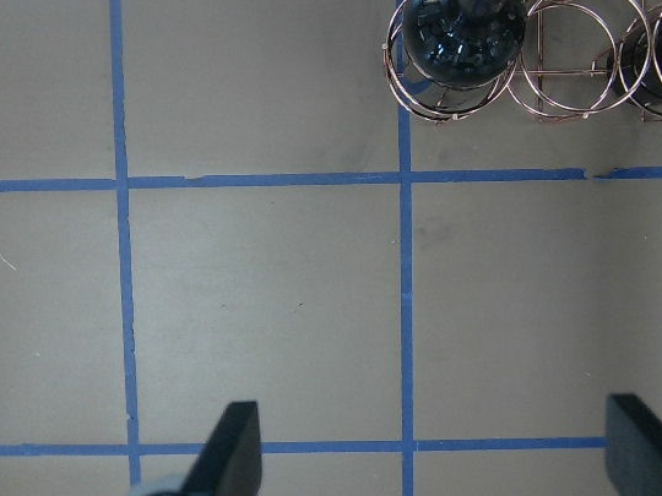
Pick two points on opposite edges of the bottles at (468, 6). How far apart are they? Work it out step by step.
True size ≈ 6.6 cm
Edge pixels: (408, 1), (526, 12)
Size in the image = √((526 − 408)² + (12 − 1)²) = 119 px
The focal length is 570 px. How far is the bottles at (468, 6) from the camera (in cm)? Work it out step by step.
Depth = focal length × true size ÷ size in the image = 570 × 6.6 ÷ 119 = 31.6 cm
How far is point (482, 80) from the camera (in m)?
0.327
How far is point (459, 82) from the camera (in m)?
0.331
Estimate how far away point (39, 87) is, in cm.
48.3
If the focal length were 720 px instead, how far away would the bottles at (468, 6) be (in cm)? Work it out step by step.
Depth = focal length × true size ÷ size in the image = 720 × 6.6 ÷ 119 = 39.9 cm
